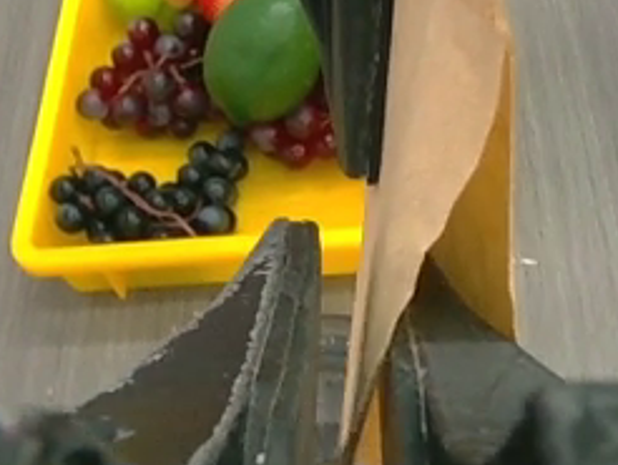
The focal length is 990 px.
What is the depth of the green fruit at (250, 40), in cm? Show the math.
Actual size ≈ 6.9 cm
Edge pixels: (233, 2), (283, 112)
Size in the image = sqrt((283 - 233)^2 + (112 - 2)^2) = 121 px
Depth = focal length * actual size / size in the image = 990 * 6.9 / 121 = 56.5 cm
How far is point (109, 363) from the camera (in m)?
0.559
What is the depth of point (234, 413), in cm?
7.8
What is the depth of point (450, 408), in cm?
8.0
